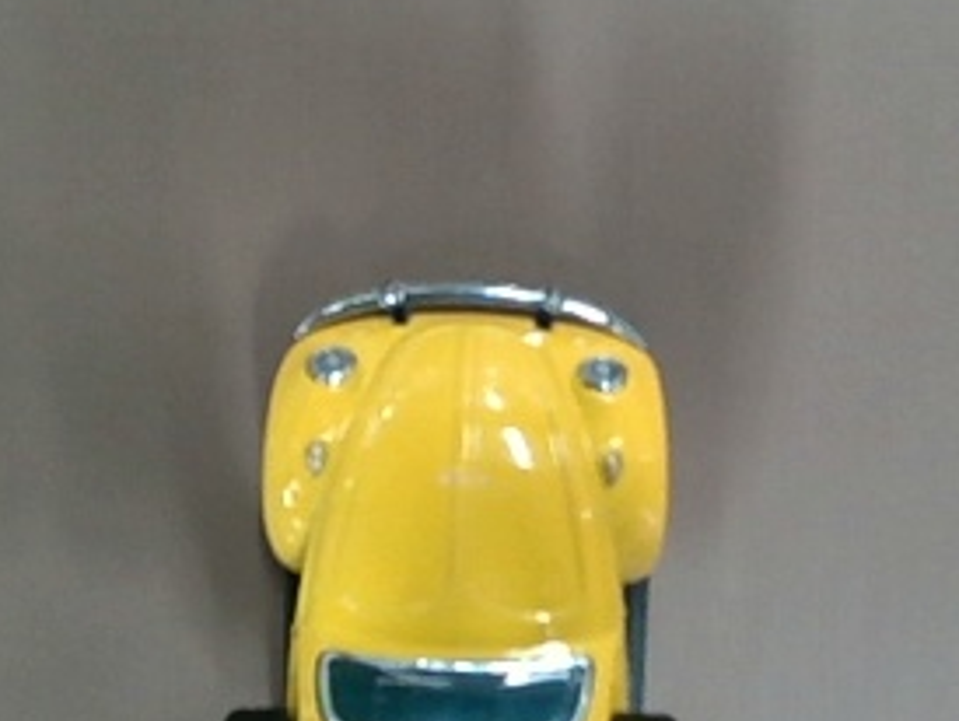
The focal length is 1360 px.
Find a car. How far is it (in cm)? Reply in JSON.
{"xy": [463, 467], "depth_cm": 14.2}
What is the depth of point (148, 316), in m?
0.166
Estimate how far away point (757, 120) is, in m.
0.164
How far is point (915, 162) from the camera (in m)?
0.166
